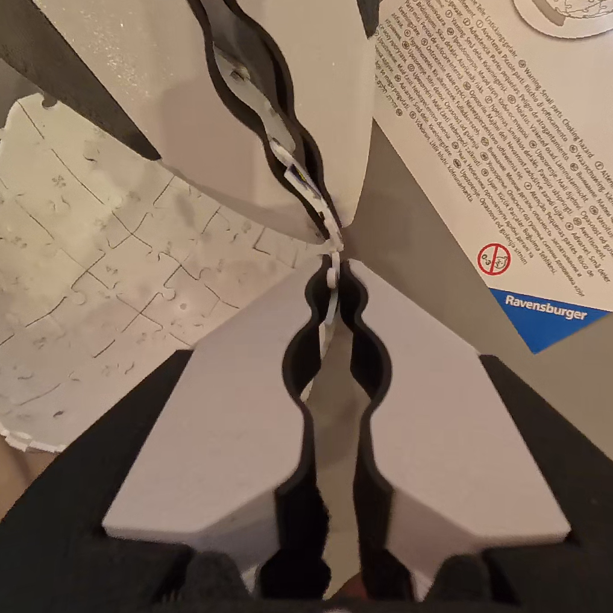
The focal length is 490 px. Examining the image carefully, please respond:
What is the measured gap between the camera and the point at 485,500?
2.62 inches

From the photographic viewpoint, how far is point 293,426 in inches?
3.12

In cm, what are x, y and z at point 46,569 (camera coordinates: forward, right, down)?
(6.1, -3.1, 3.2)

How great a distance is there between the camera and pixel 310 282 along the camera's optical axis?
0.390 feet

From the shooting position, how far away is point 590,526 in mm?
62

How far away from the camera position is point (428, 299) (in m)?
0.189

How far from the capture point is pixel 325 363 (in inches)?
8.13

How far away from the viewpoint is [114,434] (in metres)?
0.079

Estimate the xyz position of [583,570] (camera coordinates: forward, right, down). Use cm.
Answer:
(5.8, 3.5, 3.3)

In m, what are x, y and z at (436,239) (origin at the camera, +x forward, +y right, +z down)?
(0.187, 0.052, -0.026)

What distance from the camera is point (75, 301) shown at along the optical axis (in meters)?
0.199

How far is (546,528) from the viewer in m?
0.062
